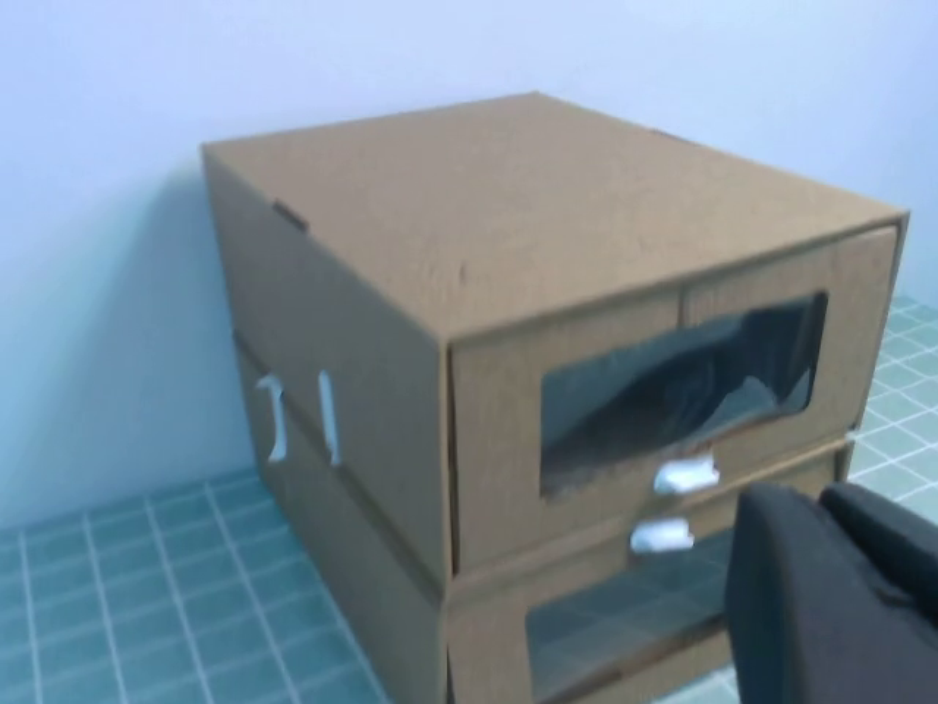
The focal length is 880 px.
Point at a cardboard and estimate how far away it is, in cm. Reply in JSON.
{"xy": [431, 257], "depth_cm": 41.1}
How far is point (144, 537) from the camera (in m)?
0.67
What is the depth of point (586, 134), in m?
0.60
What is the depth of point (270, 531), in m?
0.67
